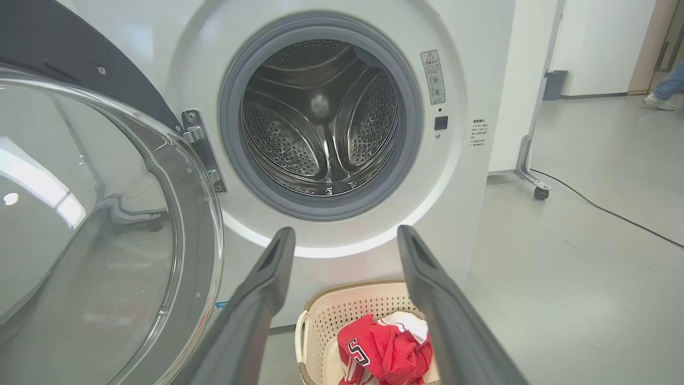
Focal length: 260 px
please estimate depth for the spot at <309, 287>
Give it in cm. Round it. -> 60 centimetres.
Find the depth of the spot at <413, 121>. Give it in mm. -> 429 millimetres.
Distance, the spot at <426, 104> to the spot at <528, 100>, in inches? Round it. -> 36 inches.
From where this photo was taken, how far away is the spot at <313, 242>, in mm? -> 542 millimetres.
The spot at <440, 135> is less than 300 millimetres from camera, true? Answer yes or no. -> No.
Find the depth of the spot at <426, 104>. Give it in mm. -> 418 millimetres.
